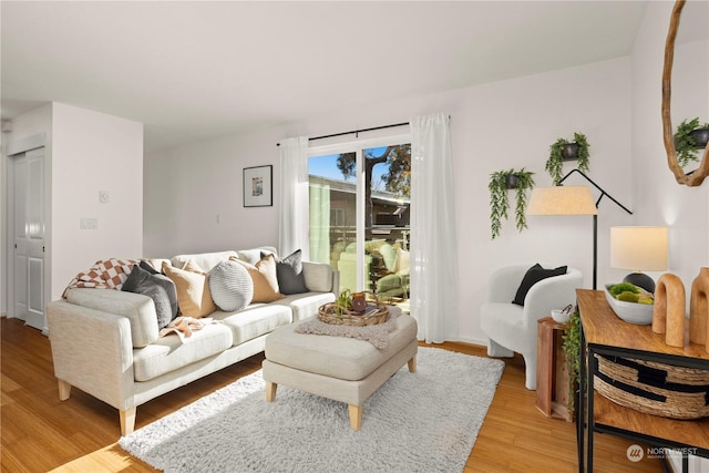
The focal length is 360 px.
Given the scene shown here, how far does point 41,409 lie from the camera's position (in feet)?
7.43

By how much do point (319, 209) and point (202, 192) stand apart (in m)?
2.24

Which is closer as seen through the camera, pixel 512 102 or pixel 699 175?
pixel 699 175

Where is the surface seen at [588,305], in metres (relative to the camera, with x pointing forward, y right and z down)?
(1.63, 1.06, 0.31)

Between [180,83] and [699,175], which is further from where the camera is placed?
[180,83]

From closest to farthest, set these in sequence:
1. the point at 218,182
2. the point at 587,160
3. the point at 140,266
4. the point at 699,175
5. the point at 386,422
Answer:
the point at 699,175
the point at 386,422
the point at 140,266
the point at 587,160
the point at 218,182

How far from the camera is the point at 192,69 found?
311 cm

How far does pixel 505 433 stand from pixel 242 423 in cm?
149

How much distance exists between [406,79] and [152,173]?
5.08 metres

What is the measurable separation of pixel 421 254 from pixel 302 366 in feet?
6.53

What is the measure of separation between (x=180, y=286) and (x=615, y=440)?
2.91 m

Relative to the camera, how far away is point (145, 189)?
6.51 meters

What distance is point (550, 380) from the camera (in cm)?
221

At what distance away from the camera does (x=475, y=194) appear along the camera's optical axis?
11.6 feet

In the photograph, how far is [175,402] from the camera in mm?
2365

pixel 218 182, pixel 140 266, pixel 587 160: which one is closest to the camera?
pixel 140 266

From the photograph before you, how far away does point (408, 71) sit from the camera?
320 cm

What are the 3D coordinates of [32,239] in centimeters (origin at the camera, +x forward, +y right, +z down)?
(418, -373, 4)

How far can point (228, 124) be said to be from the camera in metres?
4.77

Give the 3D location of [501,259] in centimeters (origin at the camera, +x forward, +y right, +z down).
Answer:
(343, 140, 22)

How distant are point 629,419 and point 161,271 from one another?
2.85 metres

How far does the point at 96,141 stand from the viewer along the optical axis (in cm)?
422

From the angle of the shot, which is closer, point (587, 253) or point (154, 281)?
point (154, 281)
